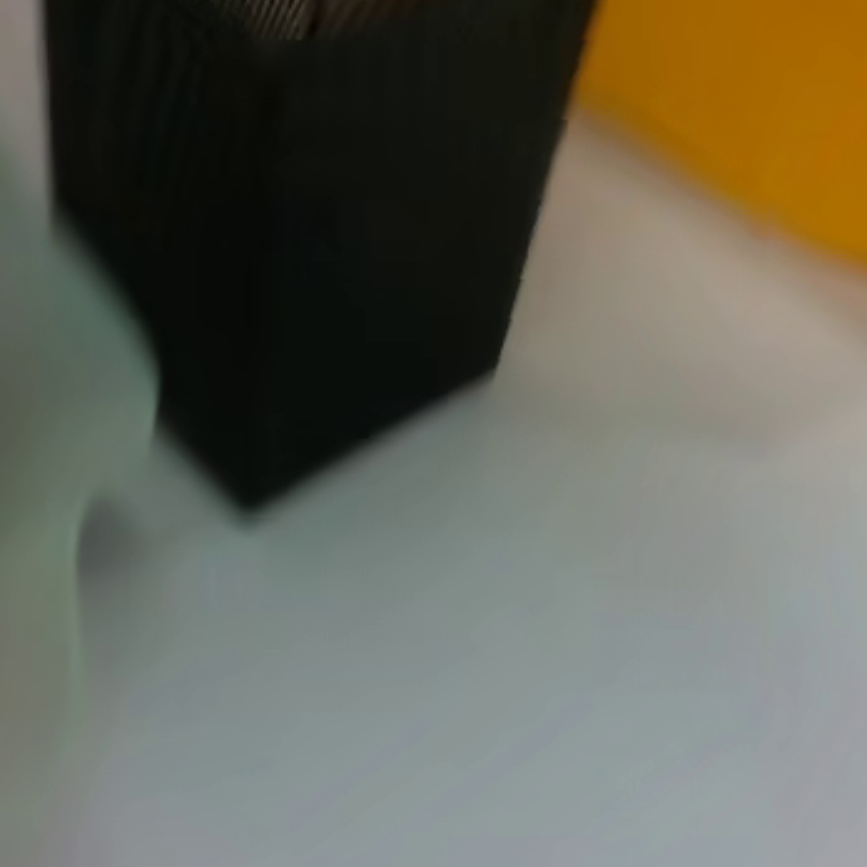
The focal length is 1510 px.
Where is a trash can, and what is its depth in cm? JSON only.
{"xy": [315, 73], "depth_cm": 23.7}
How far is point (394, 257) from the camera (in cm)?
28.4
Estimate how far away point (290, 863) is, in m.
0.28
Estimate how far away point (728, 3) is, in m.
0.34
